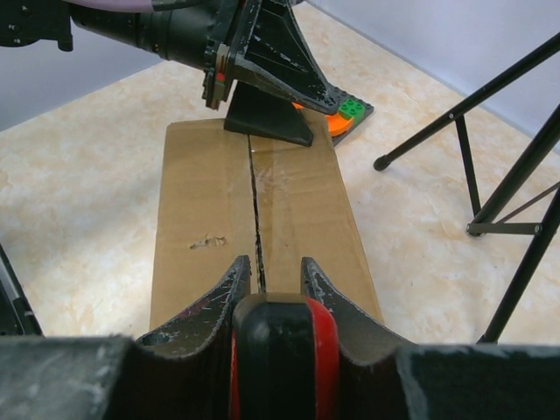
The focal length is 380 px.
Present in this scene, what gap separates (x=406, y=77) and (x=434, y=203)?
28.1cm

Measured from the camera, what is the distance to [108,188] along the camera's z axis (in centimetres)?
53.5

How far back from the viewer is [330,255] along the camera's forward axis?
0.871 feet

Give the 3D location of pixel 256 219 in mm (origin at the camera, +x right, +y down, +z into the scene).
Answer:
(-17, 7, 287)

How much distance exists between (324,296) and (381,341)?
0.03 meters

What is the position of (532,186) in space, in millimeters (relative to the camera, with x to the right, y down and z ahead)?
(363, -33, 532)

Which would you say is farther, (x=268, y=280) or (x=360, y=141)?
(x=360, y=141)

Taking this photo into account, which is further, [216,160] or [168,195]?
[216,160]

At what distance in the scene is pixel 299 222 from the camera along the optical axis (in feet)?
0.93

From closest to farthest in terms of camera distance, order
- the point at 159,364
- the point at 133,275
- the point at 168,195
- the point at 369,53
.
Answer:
the point at 159,364 → the point at 168,195 → the point at 133,275 → the point at 369,53

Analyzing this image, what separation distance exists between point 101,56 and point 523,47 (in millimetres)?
702

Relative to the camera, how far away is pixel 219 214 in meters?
0.29

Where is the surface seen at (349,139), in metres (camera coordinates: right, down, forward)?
(0.108, -0.109, 0.586)

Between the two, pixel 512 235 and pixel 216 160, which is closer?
pixel 216 160

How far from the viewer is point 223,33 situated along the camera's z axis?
26.3cm

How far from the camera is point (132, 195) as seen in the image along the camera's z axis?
52.7 cm

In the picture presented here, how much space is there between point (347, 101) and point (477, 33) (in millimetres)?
246

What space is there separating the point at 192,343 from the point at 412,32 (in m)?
0.76

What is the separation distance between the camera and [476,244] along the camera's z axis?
479mm

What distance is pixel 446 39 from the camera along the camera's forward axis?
0.65m

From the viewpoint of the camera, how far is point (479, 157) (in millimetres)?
564

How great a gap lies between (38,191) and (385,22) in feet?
2.20

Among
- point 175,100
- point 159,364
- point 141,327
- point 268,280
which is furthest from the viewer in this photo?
point 175,100
